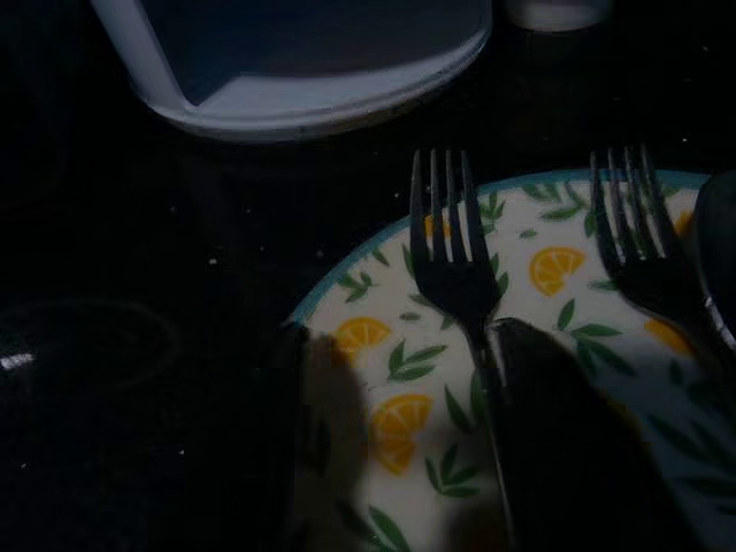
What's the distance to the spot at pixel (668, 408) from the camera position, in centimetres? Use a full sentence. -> Seen from the camera, the spot at pixel (668, 408) lies at a depth of 10.8 cm.
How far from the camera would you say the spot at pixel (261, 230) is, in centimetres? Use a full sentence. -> The camera is separated from the spot at pixel (261, 230) by 19.3 cm.
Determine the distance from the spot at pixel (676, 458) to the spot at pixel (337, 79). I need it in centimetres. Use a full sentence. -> Going straight from the spot at pixel (676, 458) to the spot at pixel (337, 79) covers 22.1 cm.
